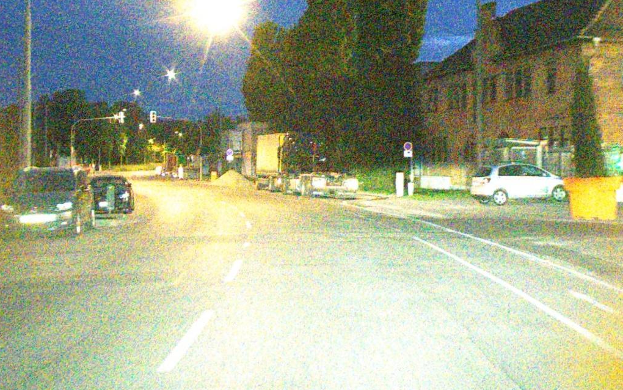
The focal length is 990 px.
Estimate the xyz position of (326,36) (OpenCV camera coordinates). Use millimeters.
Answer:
(1120, -11483, 74627)

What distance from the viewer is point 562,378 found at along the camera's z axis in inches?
286

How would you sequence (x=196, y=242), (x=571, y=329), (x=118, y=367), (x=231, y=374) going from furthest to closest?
(x=196, y=242)
(x=571, y=329)
(x=118, y=367)
(x=231, y=374)

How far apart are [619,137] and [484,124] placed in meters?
7.66

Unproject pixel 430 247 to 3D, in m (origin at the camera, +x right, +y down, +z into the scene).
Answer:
(2.39, 1.01, 19.77)

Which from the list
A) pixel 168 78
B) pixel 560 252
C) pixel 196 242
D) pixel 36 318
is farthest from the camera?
pixel 168 78

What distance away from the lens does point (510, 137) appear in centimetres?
5081

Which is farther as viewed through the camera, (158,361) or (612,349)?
(612,349)

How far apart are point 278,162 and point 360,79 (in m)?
8.61

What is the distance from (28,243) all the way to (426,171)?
143ft

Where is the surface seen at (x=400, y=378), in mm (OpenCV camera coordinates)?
(651, 1274, 7200)

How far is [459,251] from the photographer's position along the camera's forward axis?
61.5 ft

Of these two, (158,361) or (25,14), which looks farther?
(25,14)

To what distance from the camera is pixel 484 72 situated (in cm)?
5403

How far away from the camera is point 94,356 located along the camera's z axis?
8285 mm

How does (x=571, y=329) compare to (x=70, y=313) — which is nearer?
(x=571, y=329)

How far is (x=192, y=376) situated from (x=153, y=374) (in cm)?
32

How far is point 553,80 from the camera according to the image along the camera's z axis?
45738mm

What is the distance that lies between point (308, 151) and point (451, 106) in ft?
29.8

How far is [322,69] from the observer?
7377 centimetres

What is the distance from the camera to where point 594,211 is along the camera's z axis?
28.8 m

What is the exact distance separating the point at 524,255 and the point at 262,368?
445 inches

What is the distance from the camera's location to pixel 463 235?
23889mm
